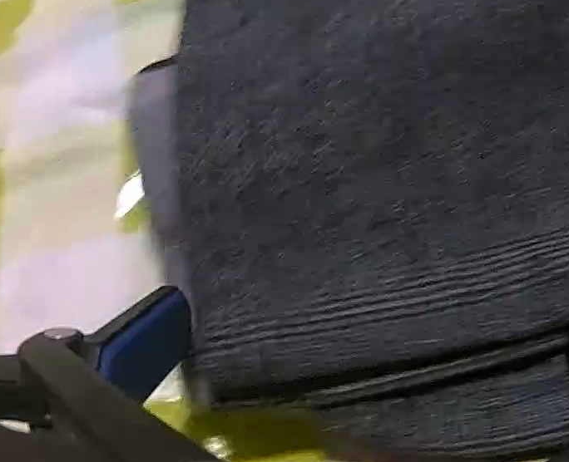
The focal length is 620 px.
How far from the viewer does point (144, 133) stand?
0.194m

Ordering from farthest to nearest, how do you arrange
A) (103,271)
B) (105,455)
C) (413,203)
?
(103,271), (413,203), (105,455)

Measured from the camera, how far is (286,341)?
0.443ft

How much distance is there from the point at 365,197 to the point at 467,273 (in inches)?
1.27

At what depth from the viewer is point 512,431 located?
0.417 feet

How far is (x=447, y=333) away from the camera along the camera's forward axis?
0.131 m

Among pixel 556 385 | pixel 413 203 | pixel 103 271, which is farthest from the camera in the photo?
pixel 103 271

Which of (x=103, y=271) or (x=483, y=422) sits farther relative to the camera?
(x=103, y=271)

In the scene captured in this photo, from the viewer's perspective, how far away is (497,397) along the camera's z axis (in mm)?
131

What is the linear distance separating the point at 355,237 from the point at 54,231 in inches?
4.74

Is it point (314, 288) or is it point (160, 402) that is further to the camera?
point (160, 402)

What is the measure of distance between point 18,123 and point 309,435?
0.174m

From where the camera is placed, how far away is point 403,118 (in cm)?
15.9

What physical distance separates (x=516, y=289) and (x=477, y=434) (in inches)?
1.35

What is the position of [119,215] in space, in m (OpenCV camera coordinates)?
(-0.057, -0.004, 0.210)

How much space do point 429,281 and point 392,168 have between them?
32 mm

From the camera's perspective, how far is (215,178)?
0.161 m

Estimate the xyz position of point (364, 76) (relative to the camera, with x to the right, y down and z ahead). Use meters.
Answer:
(0.022, -0.042, 0.165)

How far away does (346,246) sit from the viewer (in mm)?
149

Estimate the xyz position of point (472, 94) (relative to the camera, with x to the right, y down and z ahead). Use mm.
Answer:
(50, -37, 159)

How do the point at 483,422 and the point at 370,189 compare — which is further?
the point at 370,189

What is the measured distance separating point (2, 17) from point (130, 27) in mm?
93

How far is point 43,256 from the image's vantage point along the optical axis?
212 mm
